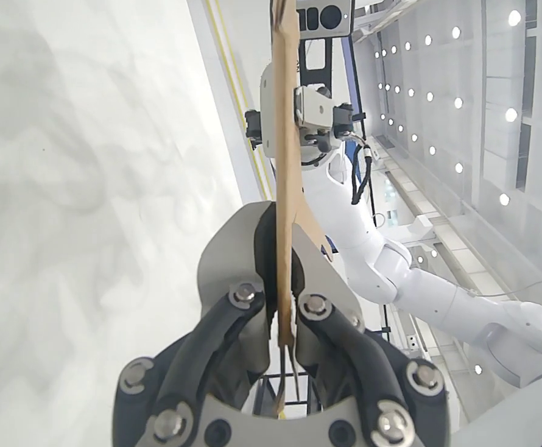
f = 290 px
From the camera, how far is the spot at (229, 61)?
Answer:
278.6 cm.
Depth to the spot at (490, 207), please.
Answer:
447.8 cm.
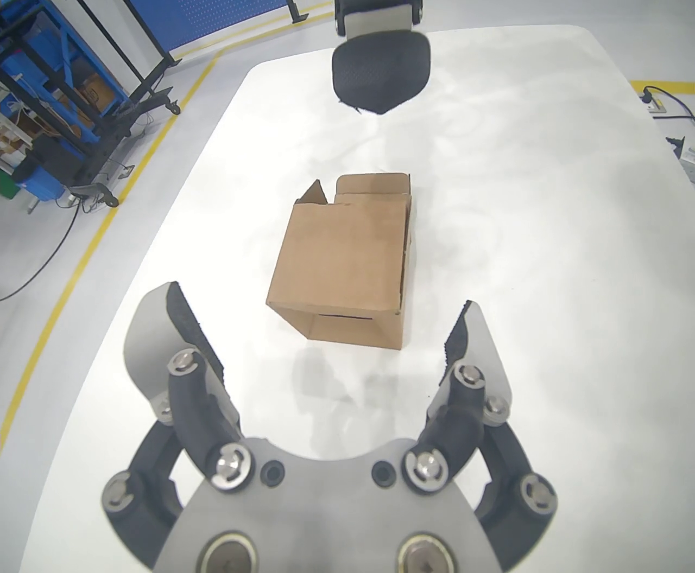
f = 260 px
From the camera, how far is the spot at (477, 172)?
Answer:
26.6 cm.
Depth to the spot at (294, 210), please.
Answer:
18.6 cm.
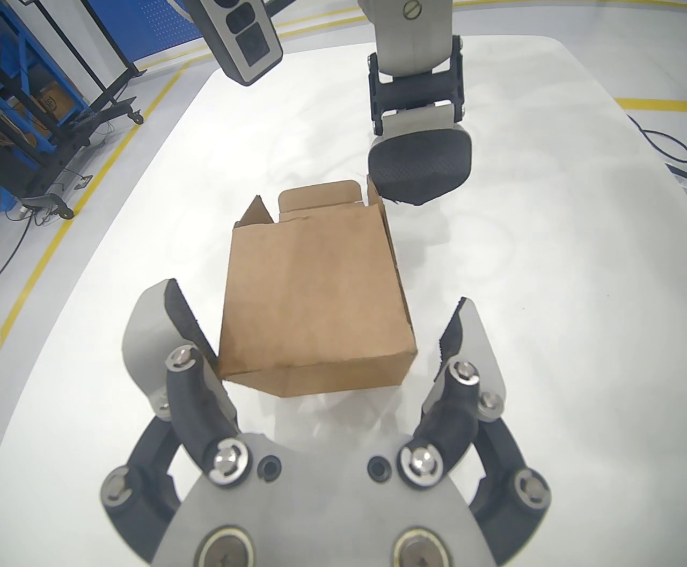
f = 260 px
From the camera, how far is the spot at (211, 15)?
Answer:
12.1 cm.
Depth to the spot at (443, 433), please.
Answer:
6.6 cm.
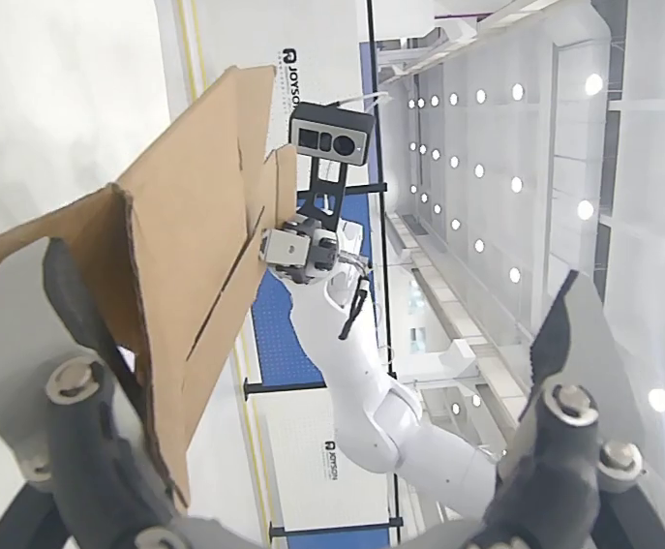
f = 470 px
From the camera, how far is the spot at (318, 440)?
Answer:
364.7 cm.
Depth to the spot at (55, 8), please.
Answer:
36.1 cm.
